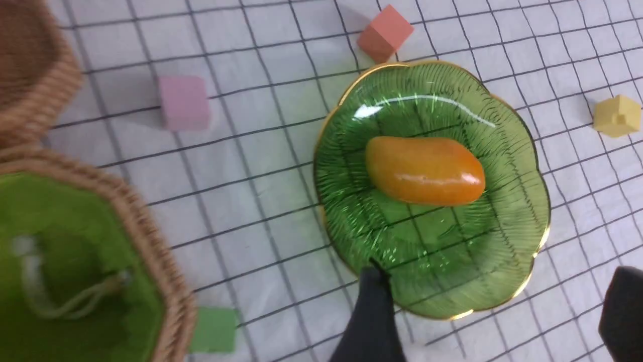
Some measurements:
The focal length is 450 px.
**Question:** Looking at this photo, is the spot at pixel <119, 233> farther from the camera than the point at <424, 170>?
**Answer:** No.

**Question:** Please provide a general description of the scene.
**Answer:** A translucent green bowl with a gold-coloured rim rests on a white surface with a dark grid pattern and holds a glossy, rounded orange-brown object. Small pink, red-orange, yellow and green blocks lie around it. Woven containers are partly visible at the left, one of which has a green interior and holds a pale, cord-like item.

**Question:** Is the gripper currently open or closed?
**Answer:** The gripper is open, as its dark fingers are visibly apart.

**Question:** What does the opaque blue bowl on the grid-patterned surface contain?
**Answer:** The bowl is translucent green rather than opaque blue, and it contains a glossy orange-brown object.

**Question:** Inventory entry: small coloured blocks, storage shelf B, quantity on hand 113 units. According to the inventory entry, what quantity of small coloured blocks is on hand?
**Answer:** The inventory entry lists 113 units on hand.

